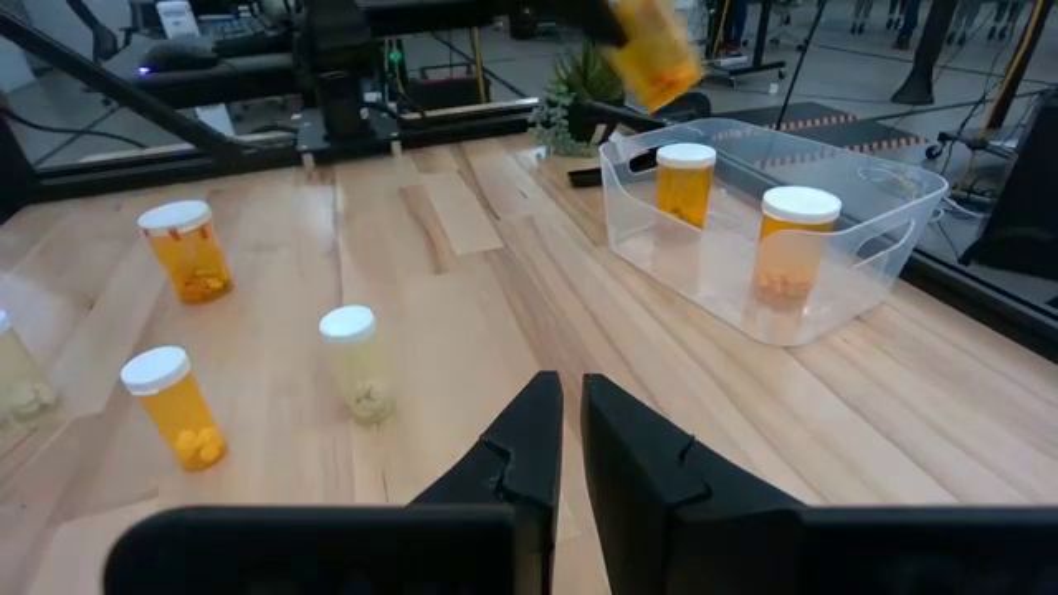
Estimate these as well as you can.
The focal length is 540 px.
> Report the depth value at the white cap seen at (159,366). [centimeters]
I'd estimate 24.7 cm.
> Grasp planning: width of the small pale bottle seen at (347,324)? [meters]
Looks like 0.027 m.
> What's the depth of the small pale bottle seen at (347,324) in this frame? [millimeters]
It's 270 mm away.
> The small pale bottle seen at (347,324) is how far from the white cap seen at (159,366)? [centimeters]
It comes to 8.6 cm.
